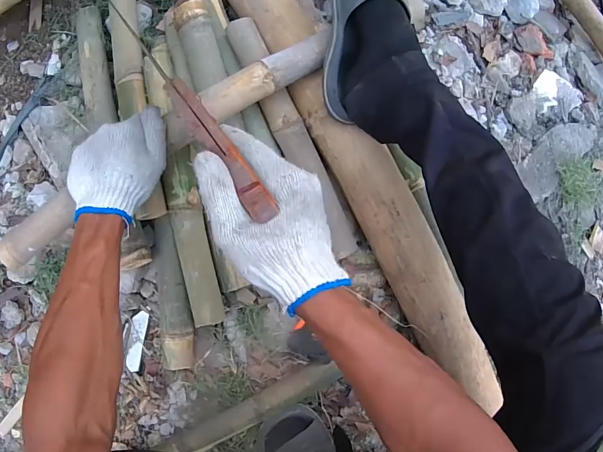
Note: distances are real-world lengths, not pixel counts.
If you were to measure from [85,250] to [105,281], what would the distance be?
0.116 ft

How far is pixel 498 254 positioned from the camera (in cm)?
34.9

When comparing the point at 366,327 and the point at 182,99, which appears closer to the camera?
the point at 366,327

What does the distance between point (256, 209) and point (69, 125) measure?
1.377 ft

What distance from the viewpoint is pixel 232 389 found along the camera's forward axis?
1.784 ft

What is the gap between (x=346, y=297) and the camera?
30.7 cm

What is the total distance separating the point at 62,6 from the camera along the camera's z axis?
56.2 cm

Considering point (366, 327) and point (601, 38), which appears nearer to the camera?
point (366, 327)

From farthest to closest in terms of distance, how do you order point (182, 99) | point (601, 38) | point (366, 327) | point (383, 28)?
point (601, 38) > point (383, 28) > point (182, 99) > point (366, 327)

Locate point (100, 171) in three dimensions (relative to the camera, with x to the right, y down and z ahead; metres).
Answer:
(-0.202, -0.059, 0.374)

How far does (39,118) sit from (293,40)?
40.2 centimetres

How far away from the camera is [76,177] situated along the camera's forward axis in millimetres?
382

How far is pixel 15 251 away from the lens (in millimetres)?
388

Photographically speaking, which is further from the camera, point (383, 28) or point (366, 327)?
point (383, 28)

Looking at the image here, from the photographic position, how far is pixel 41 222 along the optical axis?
0.398m

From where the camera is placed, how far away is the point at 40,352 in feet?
0.838

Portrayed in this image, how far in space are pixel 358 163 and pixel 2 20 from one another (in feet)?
2.329

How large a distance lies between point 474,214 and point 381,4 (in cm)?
24.6

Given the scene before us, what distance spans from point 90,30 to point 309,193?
1.613ft

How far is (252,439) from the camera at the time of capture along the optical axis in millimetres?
540

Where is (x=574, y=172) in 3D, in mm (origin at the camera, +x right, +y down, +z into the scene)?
(479, -105, 589)

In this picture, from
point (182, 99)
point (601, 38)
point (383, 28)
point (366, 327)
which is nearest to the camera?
point (366, 327)

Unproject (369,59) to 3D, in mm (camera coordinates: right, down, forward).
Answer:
(76, -186, 421)
